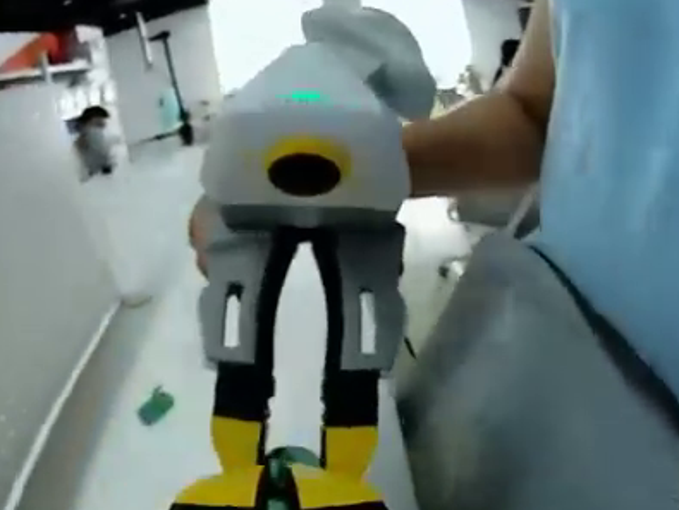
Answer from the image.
the spot at pixel (325, 442) z distance from camera:
4.9 in
Euclidean the spot at pixel (165, 232)–the spot at pixel (489, 352):
28.0 in
farther object (the spot at pixel (449, 45) | the spot at pixel (165, 232)):
The spot at pixel (449, 45)
